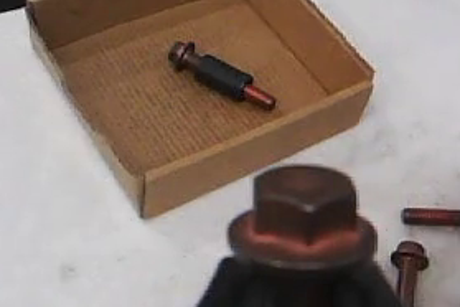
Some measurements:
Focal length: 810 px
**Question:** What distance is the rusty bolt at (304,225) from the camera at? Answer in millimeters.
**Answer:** About 101 millimeters

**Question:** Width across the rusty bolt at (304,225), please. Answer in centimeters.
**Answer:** About 1.7 centimeters

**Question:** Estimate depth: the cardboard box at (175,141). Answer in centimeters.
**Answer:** About 48.0 centimeters

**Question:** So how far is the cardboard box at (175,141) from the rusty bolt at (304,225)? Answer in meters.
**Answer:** About 0.384 meters

